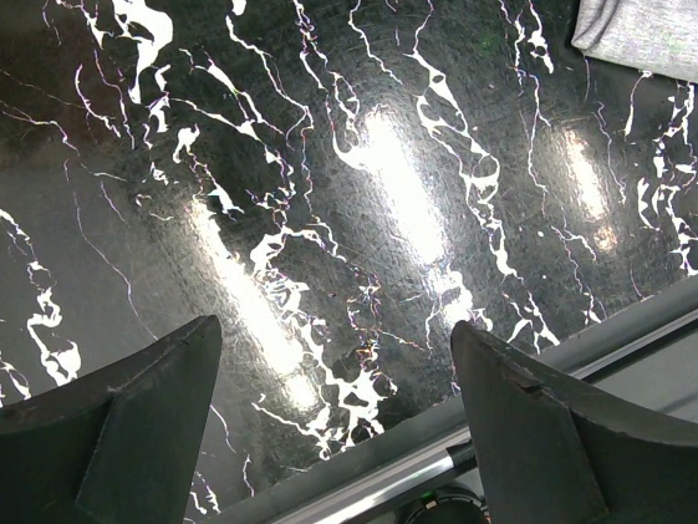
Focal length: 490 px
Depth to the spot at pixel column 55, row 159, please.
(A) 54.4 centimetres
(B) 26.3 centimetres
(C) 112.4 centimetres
B
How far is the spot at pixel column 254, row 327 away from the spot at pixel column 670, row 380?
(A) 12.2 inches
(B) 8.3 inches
A
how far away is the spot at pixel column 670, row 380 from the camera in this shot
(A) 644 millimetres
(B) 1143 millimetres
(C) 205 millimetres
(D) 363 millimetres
D
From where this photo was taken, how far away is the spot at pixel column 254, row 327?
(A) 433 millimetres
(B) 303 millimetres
B
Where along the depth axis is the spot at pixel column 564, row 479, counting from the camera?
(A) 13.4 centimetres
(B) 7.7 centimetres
B
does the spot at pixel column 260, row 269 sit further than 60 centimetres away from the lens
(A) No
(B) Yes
A
